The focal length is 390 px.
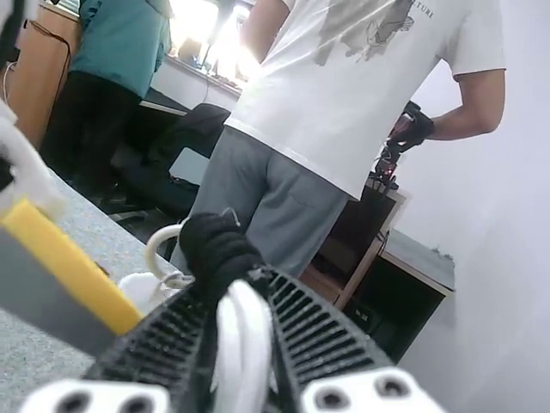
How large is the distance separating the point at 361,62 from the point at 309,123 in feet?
0.484

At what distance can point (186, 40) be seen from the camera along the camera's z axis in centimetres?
216.5

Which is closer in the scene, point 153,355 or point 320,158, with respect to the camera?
point 153,355

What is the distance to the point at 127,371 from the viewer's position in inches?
3.38

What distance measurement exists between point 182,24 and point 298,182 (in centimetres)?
176.1

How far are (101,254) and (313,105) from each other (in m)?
0.461

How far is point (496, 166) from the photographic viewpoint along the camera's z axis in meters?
1.610

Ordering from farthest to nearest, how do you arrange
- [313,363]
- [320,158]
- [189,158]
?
1. [189,158]
2. [320,158]
3. [313,363]

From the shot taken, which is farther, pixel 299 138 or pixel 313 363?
pixel 299 138

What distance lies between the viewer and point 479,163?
1.641 m

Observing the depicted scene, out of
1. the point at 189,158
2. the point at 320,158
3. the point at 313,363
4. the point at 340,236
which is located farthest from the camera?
the point at 189,158

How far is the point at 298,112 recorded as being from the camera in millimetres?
761

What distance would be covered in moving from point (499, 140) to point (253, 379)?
1820 mm

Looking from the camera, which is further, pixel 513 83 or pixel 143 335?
pixel 513 83

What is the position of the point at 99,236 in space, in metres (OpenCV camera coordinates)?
(-0.265, 0.052, 0.608)

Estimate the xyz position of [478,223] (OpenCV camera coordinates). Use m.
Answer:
(0.858, 0.084, 1.613)

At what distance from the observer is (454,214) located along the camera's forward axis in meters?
1.669

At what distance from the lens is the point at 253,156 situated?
79.3cm

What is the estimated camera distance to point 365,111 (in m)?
0.756

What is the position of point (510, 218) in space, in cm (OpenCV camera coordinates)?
(95.0, 6.3, 154.3)

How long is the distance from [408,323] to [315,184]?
2.779 ft

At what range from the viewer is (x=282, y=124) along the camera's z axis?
768 mm

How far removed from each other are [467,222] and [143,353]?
1766 mm
